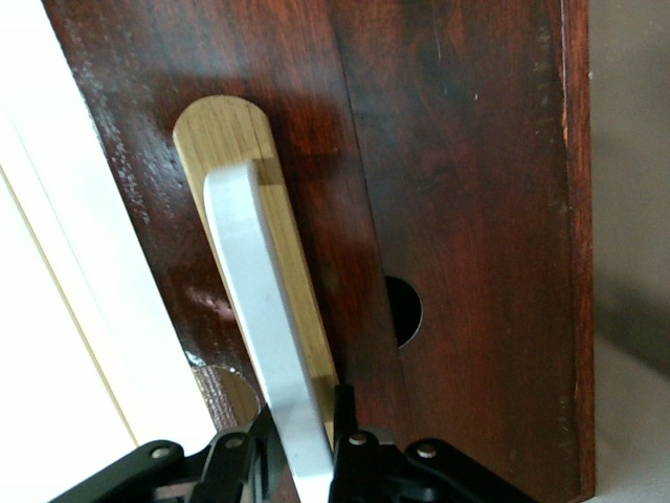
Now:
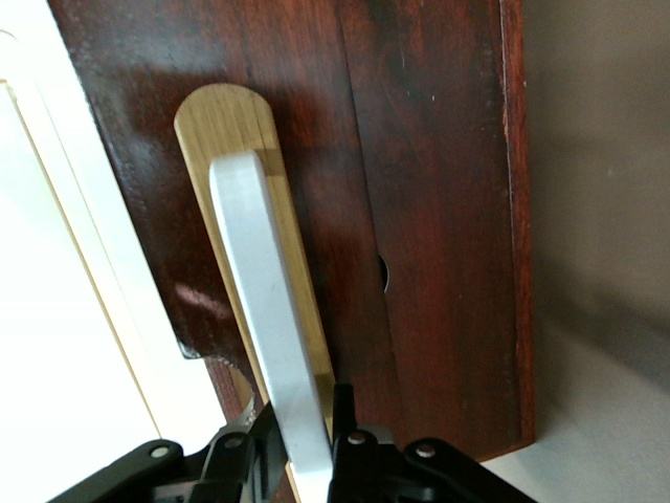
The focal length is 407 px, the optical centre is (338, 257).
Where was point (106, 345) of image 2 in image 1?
[93, 396]
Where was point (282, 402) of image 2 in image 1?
moved
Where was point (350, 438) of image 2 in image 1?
on the gripper
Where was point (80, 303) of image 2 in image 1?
[61, 349]
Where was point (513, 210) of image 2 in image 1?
[573, 229]
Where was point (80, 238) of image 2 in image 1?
[57, 275]
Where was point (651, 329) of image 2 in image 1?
out of view
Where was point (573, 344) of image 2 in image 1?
[654, 393]
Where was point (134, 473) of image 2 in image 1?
on the gripper
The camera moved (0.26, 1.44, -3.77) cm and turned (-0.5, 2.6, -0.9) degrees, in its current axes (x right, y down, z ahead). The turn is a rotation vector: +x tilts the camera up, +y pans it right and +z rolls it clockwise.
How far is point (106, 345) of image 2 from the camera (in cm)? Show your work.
Match in image 1: (93, 396)
Lens distortion: small
Corrected for the turn = (93, 396) rotated by (0.5, -2.6, 0.9) degrees = (66, 392)
Parallax in y = 392 - 345 = 47 px
Pixels from centre = 392 - 257 = 135 px
Depth = (focal length * move down - pixels from centre * move ahead) / parallax = (407 * 1.44 - 135 * (-3.77)) / 47 = (586.08 - (-508.95)) / 47 = 1095.03 / 47 = 23.3 cm
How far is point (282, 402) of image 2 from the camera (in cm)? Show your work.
Match in image 1: it moved, so can't triangulate
Depth by eye ≈ 12.7 cm
